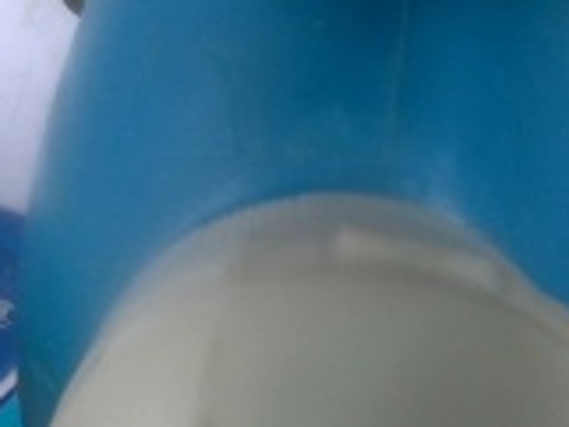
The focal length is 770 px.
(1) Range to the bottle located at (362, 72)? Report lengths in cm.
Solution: approx. 6 cm
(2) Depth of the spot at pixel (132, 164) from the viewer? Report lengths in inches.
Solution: approx. 3 in
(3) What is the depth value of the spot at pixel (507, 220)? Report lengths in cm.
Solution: approx. 6 cm
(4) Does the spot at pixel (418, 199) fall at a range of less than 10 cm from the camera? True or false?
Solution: true
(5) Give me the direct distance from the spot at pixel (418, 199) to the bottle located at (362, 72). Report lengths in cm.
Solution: approx. 1 cm
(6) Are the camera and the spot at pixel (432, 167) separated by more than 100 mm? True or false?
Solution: false
